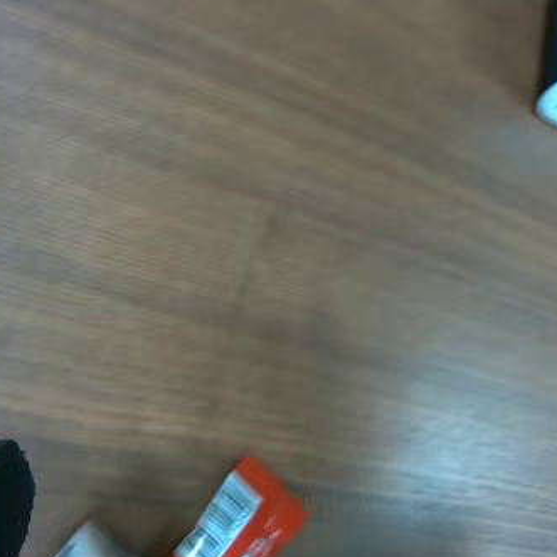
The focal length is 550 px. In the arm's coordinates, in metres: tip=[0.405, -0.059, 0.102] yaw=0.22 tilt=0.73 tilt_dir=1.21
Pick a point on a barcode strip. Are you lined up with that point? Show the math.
Barcode strip: pixel (229, 512)
Going straight down, the gripper lands at: (163, 408)
Offset right in the picture ≈ 0.023 m
Offset up in the picture ≈ -0.037 m
Picture right, in the arm's axes = (cos(yaw), sin(yaw)) = (cos(0.22), sin(0.22)) = (0.976, 0.218)
Picture up, in the arm's axes = (-sin(yaw), cos(yaw)) = (-0.218, 0.976)
Move = offset right × picture right + offset up × picture up = 0.023 × (0.976, 0.218) + (-0.037) × (-0.218, 0.976) = (0.031, -0.031) m
Target = tip + move = (0.405, -0.059) + (0.031, -0.031) = (0.436, -0.090) m
Length of the move = √(0.031² + (-0.031)²) = 0.044 m
Lined up (within 0.02 m)? 0.044 ≥ 0.02, so no
